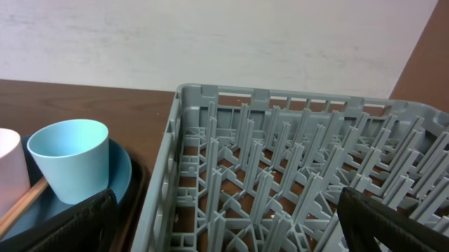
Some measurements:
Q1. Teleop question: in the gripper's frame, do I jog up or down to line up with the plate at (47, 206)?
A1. down

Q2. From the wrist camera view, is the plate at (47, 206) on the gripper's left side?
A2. yes

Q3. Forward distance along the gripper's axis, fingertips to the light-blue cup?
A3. 168 millimeters

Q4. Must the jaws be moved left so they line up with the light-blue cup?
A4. yes

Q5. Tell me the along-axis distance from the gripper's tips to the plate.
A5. 127 millimeters

